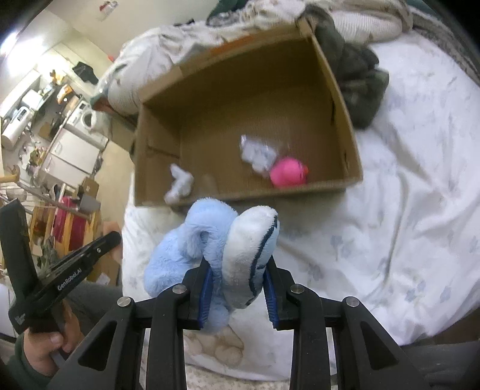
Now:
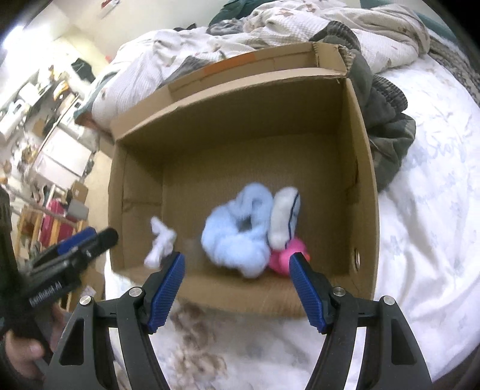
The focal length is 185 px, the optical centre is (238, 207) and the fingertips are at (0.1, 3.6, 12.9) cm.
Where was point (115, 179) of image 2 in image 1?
[141, 131]
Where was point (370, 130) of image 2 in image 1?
[346, 77]
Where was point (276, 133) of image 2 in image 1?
[271, 90]
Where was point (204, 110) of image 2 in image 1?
[209, 76]
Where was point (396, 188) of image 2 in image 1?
[379, 123]
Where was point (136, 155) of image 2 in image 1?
[158, 116]
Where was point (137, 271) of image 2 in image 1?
[158, 203]
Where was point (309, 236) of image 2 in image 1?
[303, 154]
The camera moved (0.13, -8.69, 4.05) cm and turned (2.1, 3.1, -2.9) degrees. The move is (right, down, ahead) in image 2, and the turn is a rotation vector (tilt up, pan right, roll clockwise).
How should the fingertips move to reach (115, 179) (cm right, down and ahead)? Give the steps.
Same point in image 1: (141, 131)
Lens distortion: too large to triangulate
Estimated depth ≈ 20.8 cm
Right of the camera ≈ -16.7 cm
Down from the camera ≈ -3.8 cm
Offset = (right, down, depth) - fingertips = (-16.7, -3.8, 20.8) - (0.1, 3.6, 12.9) = (-16.8, -7.4, 7.9) cm
If I closed now, would that point be between the fingertips? no
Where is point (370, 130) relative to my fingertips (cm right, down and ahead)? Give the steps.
Same point in image 1: (346, 77)
Lens distortion: too large to triangulate
Estimated depth ≈ 17.2 cm
Right of the camera ≈ 16.5 cm
Down from the camera ≈ -9.7 cm
Offset = (right, down, depth) - fingertips = (16.5, -9.7, 17.2) - (0.1, 3.6, 12.9) = (16.4, -13.3, 4.3) cm
If I closed now, would that point be between the fingertips? no
